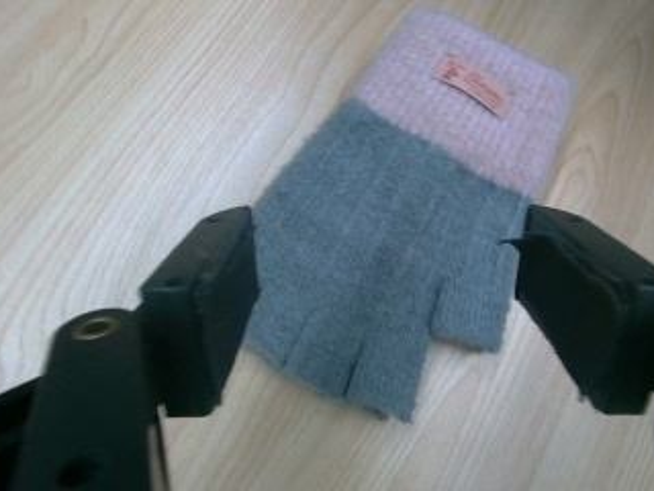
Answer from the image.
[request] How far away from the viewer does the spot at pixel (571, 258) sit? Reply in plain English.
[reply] From the lens, the spot at pixel (571, 258) is about 3 inches away.
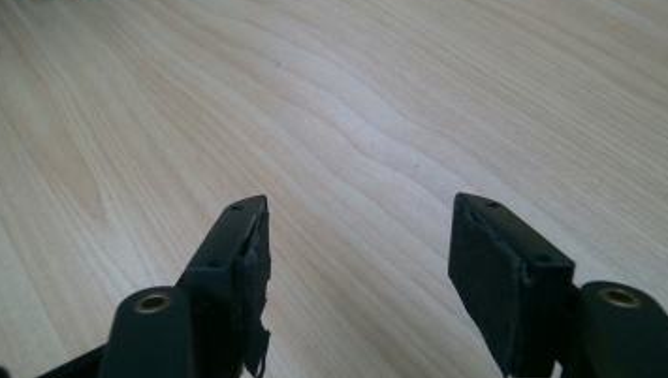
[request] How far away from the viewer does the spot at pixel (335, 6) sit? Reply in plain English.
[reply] From the lens, the spot at pixel (335, 6) is about 9 inches away.
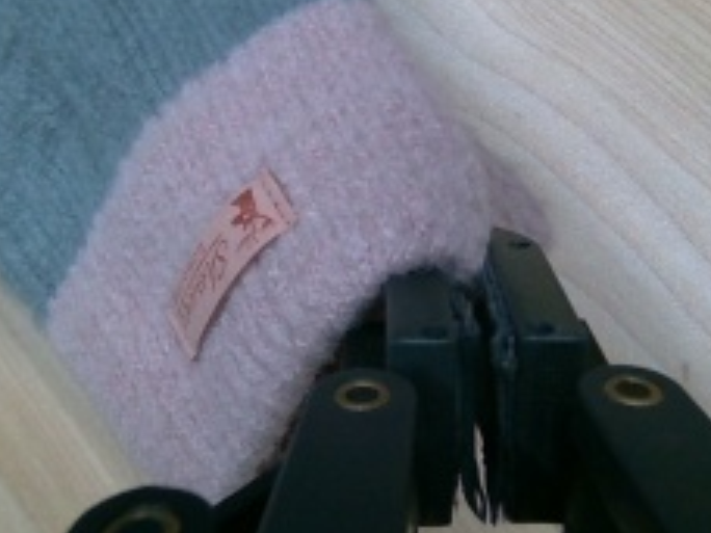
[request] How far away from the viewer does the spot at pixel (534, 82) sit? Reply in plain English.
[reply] From the lens, the spot at pixel (534, 82) is about 7 inches away.
